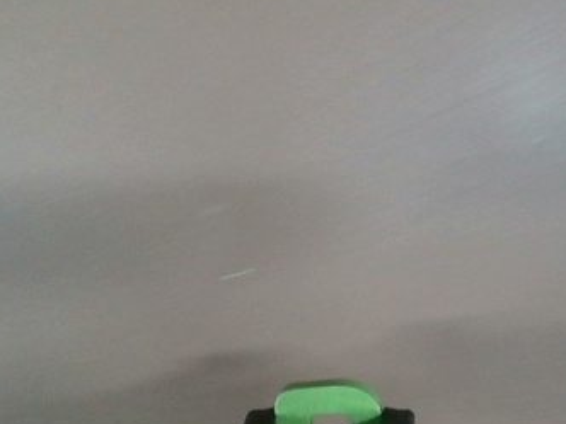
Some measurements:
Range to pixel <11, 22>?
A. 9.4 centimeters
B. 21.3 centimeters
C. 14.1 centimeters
B. 21.3 centimeters
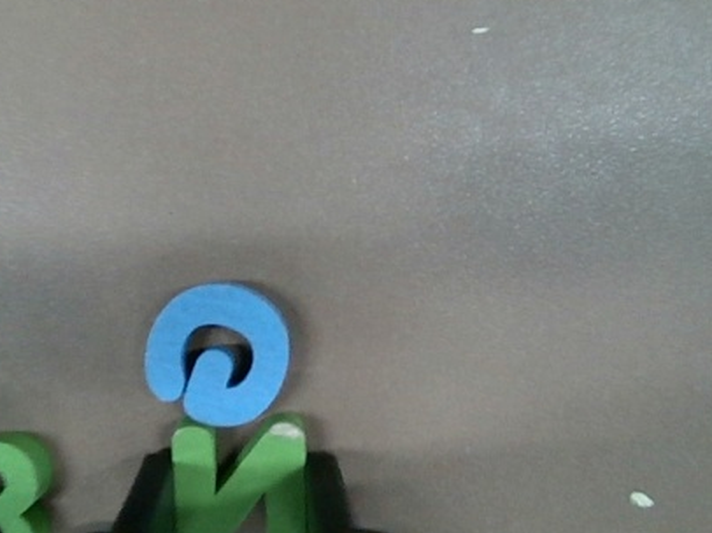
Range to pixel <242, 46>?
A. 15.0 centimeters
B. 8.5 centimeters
A. 15.0 centimeters
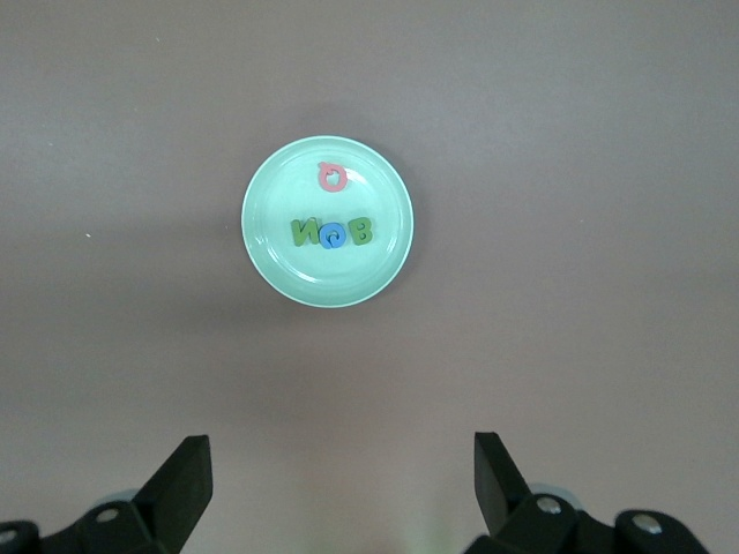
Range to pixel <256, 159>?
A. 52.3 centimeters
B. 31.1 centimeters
A. 52.3 centimeters
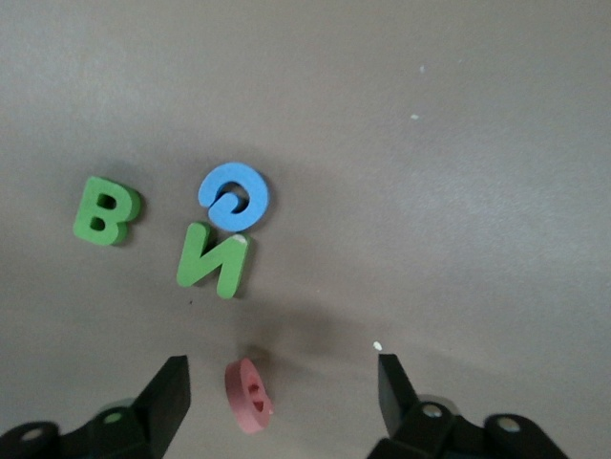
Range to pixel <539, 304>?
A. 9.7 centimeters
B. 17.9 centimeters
B. 17.9 centimeters
